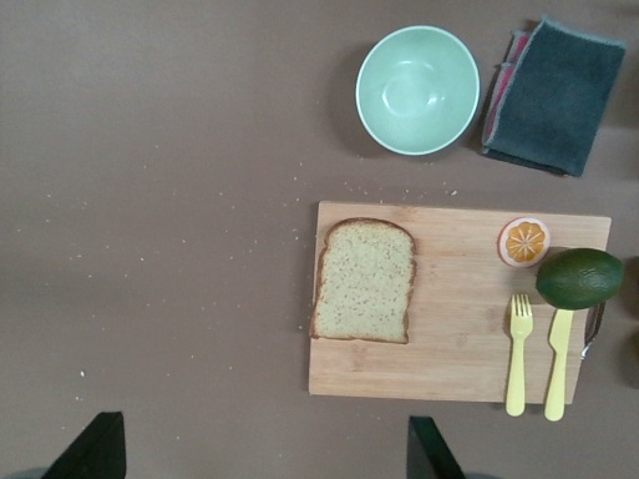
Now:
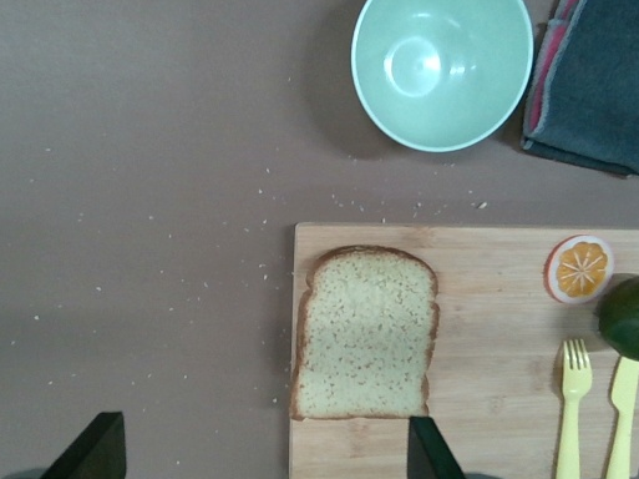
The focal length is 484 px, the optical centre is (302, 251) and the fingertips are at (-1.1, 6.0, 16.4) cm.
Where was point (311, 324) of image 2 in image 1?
[326, 270]
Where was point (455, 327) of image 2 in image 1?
[430, 280]
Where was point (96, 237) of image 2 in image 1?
[183, 206]
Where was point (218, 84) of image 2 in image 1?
[269, 104]
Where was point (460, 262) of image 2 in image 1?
[434, 233]
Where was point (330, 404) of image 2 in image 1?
[338, 328]
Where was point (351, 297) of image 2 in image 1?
[354, 253]
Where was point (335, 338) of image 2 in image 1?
[342, 281]
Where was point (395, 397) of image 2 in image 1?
[384, 326]
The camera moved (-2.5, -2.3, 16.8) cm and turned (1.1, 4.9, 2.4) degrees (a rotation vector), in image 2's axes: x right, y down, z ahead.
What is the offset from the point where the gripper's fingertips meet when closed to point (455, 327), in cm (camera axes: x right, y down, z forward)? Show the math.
Match in image 1: (430, 280)
Lens distortion: small
Without the rotation = (430, 280) rotated by (-1.1, -4.9, -2.4) degrees = (388, 284)
Parallax in x = 388 - 455 = -67 px
Pixels from centre = 388 - 302 = 86 px
Depth = (focal length * move right - pixels from centre * move ahead) / parallax = (484 * (-2.5) - 86 * 16.8) / (-67) = (-1210 - 1444.8) / (-67) = -2654.8 / (-67) = 39.6 cm
Right of the camera = (x - centre x) * depth / focal length = (455 - 302) * 39.6 / 484 = 12.5 cm
Down from the camera = (y - centre y) * depth / focal length = (327 - 251) * 39.6 / 484 = 6.2 cm
From the fingertips = (right, down, depth) - fingertips = (12.5, 6.2, 39.6) - (-1.1, 6.0, 16.4) = (13.6, 0.2, 23.2) cm
Between the fingers? no
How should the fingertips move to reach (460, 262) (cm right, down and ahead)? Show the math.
Match in image 1: (434, 233)
Lens distortion: small
Without the rotation = (434, 233) rotated by (-1.1, -4.9, -2.4) degrees = (390, 238)
Parallax in x = 390 - 460 = -70 px
Pixels from centre = 390 - 302 = 88 px
Depth = (focal length * move right - pixels from centre * move ahead) / parallax = (484 * (-2.5) - 88 * 16.8) / (-70) = (-1210 - 1478.4) / (-70) = -2688.4 / (-70) = 38.4 cm
Right of the camera = (x - centre x) * depth / focal length = (460 - 302) * 38.4 / 484 = 12.5 cm
Down from the camera = (y - centre y) * depth / focal length = (262 - 251) * 38.4 / 484 = 0.9 cm
From the fingertips = (right, down, depth) - fingertips = (12.5, 0.9, 38.4) - (-1.1, 6.0, 16.4) = (13.6, -5.1, 22.0) cm
Between the fingers? no
